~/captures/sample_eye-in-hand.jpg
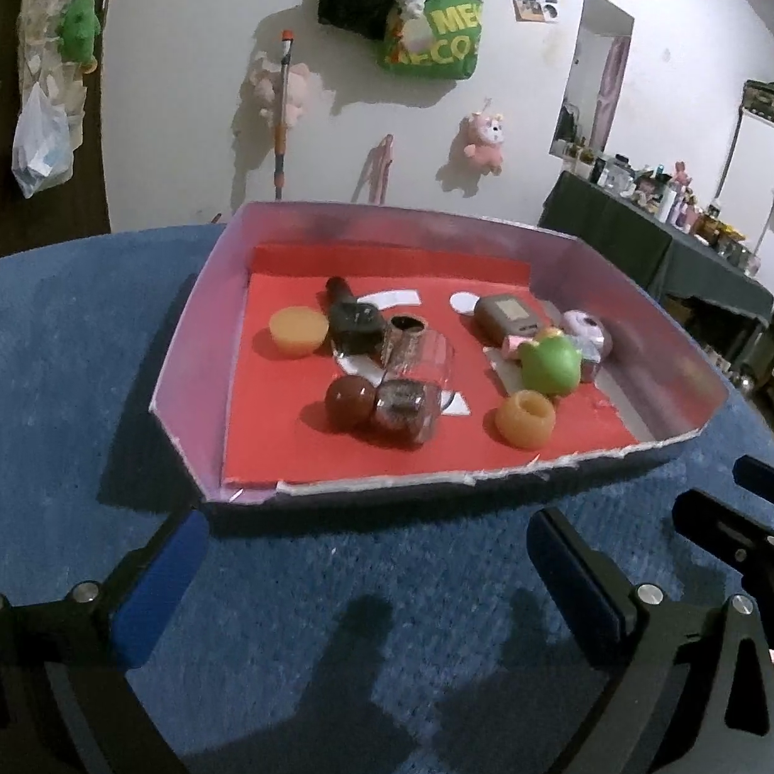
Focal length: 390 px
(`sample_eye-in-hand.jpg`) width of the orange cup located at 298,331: 3.6 cm
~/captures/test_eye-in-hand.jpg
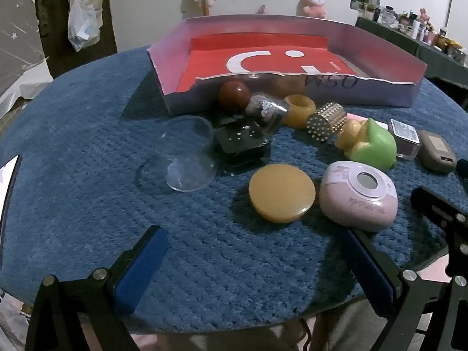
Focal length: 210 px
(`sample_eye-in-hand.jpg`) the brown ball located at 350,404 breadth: 2.5 cm
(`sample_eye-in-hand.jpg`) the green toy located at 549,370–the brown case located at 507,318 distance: 6.7 cm
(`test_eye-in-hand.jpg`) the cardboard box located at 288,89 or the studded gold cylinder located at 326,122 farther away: the cardboard box
